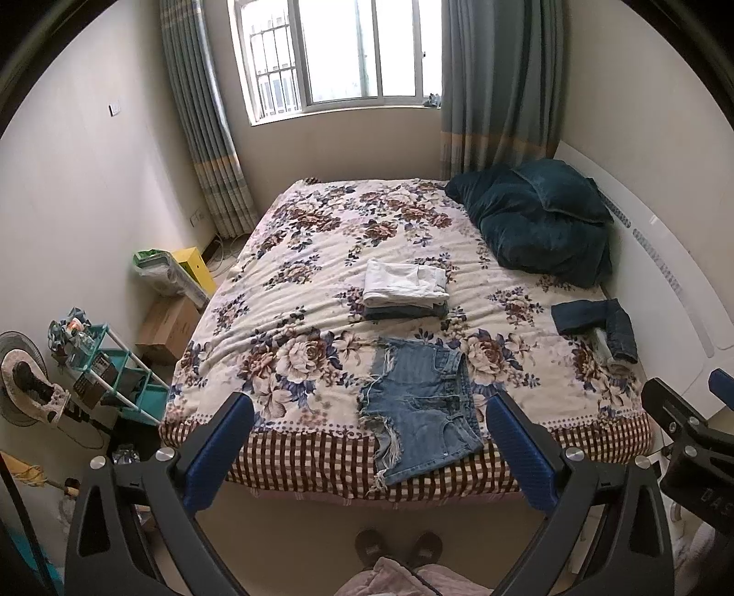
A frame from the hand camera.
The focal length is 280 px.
Q: Which one is deeper in the image, the point at [166, 396] or the point at [366, 525]?
A: The point at [166, 396]
Q: Which one is deeper in the image, the point at [336, 383] or the point at [185, 287]?
A: The point at [185, 287]
Q: Which one is deeper in the image, the point at [518, 137] or the point at [592, 182]?
A: The point at [518, 137]
Q: Checking: how far is the point at [525, 241] from my camera right now?
A: Roughly 1048 mm
Q: How far off is the point at [166, 396] from the point at [336, 383]?
A: Roughly 1174 mm
